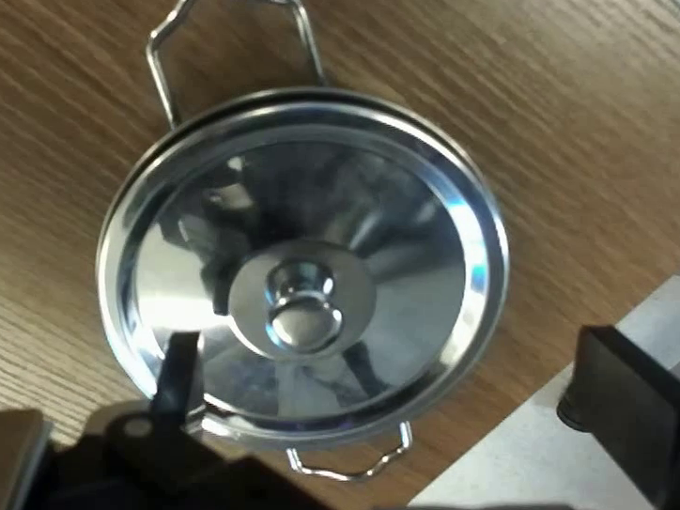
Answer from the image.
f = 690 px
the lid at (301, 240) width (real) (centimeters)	10.1
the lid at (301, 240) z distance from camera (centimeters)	16.4
